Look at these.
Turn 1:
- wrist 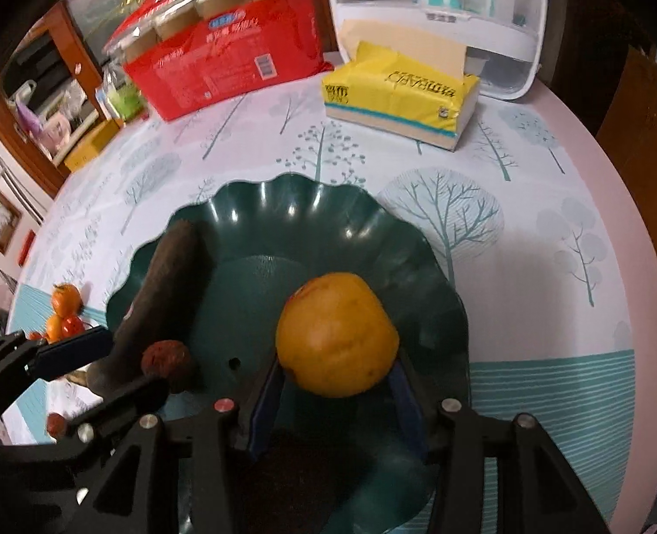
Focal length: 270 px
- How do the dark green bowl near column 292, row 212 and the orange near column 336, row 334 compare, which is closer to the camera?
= orange
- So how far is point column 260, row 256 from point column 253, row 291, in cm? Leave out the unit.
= 2.4
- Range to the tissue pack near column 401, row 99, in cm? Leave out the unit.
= 18.1
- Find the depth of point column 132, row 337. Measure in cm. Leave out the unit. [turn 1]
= 12.4
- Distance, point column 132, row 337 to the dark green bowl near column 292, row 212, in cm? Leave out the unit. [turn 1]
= 13.0
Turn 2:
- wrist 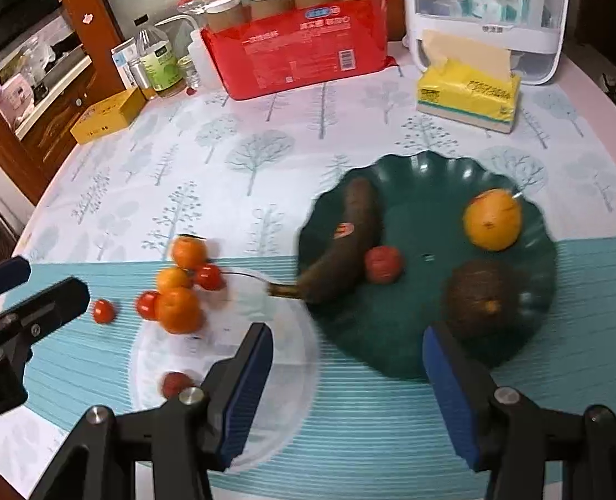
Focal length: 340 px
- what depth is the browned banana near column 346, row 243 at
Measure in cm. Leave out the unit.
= 28.3
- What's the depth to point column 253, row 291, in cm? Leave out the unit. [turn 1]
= 15.7
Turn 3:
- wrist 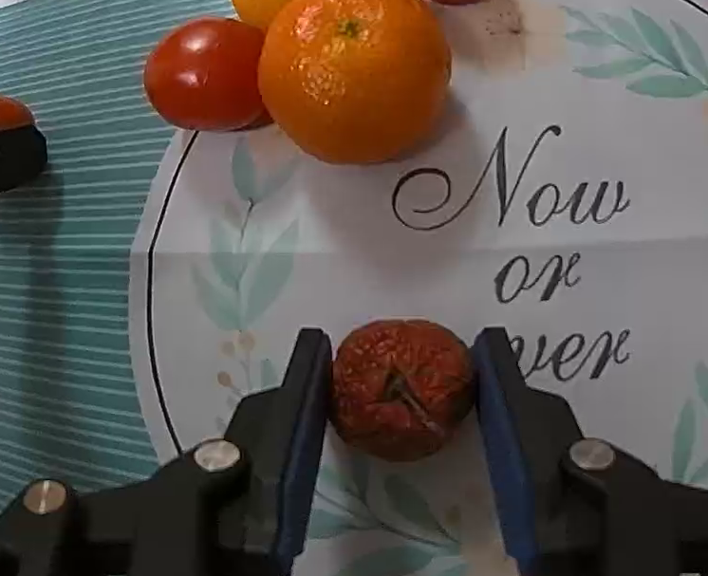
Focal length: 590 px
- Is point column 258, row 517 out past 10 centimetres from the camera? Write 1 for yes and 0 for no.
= 0
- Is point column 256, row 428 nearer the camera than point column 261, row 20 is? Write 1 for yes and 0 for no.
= 1
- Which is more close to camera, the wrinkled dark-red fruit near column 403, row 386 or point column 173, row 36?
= wrinkled dark-red fruit near column 403, row 386
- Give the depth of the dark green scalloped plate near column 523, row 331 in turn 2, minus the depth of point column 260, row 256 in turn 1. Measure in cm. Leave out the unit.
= 4.6
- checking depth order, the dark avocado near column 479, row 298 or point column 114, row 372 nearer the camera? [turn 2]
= dark avocado near column 479, row 298
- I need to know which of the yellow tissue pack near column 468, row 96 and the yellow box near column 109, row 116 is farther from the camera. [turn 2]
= yellow box
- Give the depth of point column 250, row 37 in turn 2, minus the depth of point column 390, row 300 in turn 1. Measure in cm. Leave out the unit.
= 29.3
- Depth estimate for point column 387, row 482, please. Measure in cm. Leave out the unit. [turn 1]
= 8.6
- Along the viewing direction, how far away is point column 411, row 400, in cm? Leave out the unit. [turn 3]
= 10.6
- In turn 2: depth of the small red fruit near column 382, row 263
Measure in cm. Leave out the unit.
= 27.2
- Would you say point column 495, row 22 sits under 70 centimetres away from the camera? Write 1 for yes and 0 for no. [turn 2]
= 1
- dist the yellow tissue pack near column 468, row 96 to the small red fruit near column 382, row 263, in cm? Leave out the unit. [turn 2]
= 25.9
